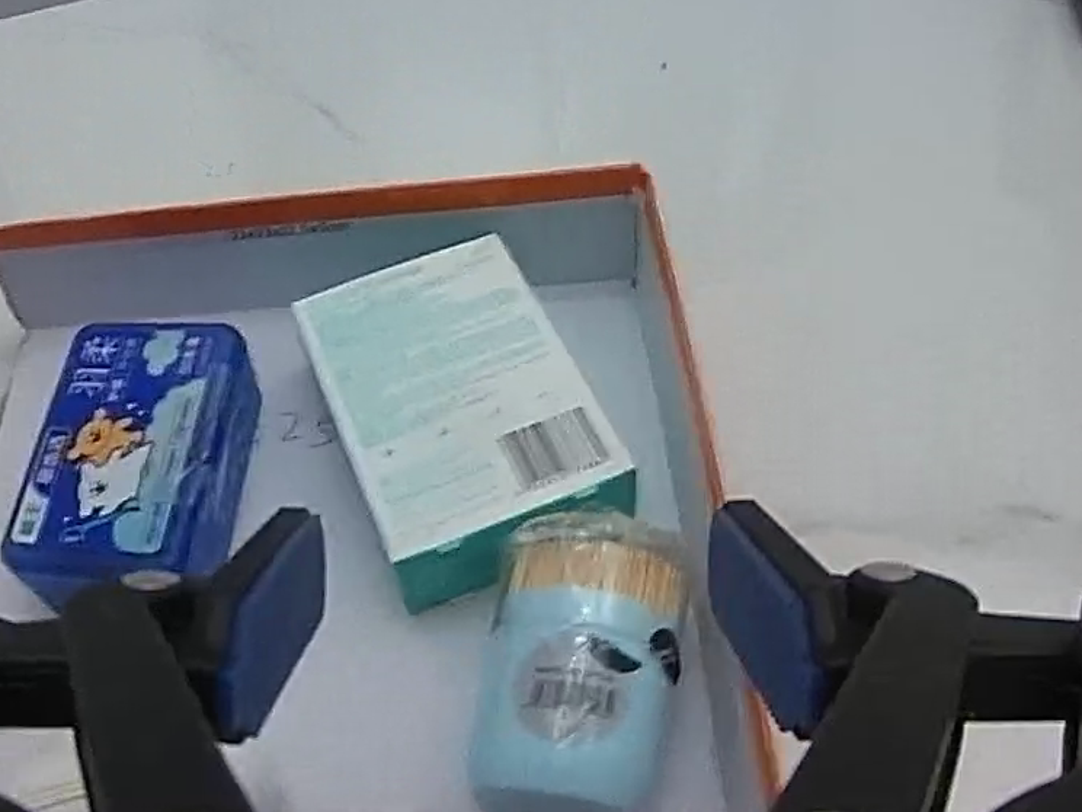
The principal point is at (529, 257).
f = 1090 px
Compute the position of the light blue toothpick jar relative to the camera in inches. Axis convention: x right, y up, z backward.
=> (0.6, -3.5, -8.9)
